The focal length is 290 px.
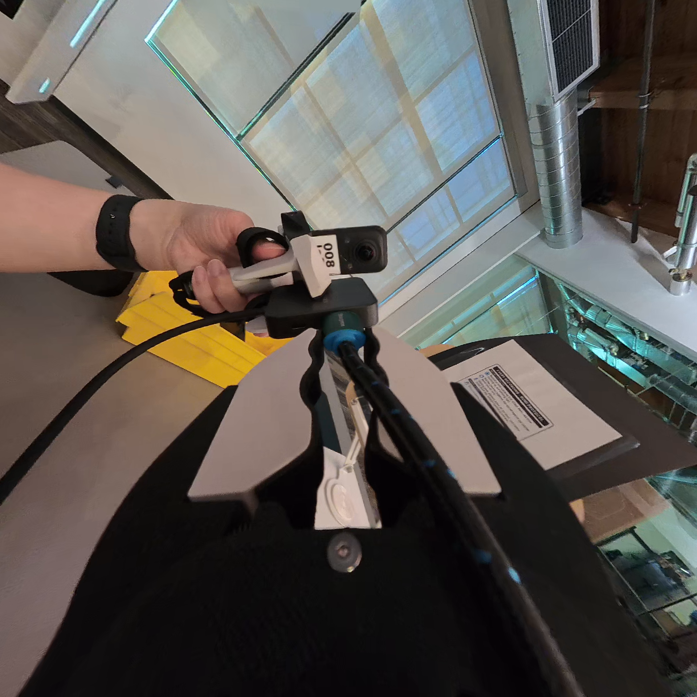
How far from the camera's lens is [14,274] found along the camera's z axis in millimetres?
322

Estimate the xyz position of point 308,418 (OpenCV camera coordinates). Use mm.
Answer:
(-11, 19, 82)

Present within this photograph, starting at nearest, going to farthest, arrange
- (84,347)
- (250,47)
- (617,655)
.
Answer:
(617,655), (84,347), (250,47)

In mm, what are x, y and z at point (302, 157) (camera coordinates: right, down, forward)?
(-411, -1700, 2596)

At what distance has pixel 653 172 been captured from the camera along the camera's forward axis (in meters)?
2.628

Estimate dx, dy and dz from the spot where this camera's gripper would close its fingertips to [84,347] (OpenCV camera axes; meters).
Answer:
(-0.302, 0.005, 0.191)

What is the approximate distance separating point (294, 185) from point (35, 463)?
2.961m

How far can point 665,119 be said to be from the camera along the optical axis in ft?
7.466

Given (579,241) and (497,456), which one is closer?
(497,456)

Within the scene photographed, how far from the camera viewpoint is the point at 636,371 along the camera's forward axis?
351.3 centimetres

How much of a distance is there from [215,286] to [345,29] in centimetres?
302.2

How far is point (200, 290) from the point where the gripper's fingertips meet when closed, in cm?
14.6

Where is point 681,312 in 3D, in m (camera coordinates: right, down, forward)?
(2.542, -0.275, 2.229)

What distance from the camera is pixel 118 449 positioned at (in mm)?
298

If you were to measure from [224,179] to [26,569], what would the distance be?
2919 mm

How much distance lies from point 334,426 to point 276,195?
8.559 ft

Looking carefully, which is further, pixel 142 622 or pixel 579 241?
pixel 579 241

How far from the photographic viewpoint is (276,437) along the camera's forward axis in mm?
76

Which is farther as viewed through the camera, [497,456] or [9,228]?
[9,228]

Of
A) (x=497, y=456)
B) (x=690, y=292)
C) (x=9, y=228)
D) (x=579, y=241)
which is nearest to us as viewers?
(x=497, y=456)

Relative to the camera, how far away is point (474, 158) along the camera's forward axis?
3023 mm

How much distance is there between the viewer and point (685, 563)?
3863 mm

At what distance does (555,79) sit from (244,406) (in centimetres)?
291.4

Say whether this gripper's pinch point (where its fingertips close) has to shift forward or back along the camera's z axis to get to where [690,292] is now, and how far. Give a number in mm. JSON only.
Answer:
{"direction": "forward", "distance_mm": 2114}

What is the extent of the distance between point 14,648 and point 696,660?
17.637 feet

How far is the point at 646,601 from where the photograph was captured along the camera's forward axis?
12.676ft

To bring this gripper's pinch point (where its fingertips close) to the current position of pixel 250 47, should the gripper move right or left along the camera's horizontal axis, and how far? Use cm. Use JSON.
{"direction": "left", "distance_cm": 69.8}
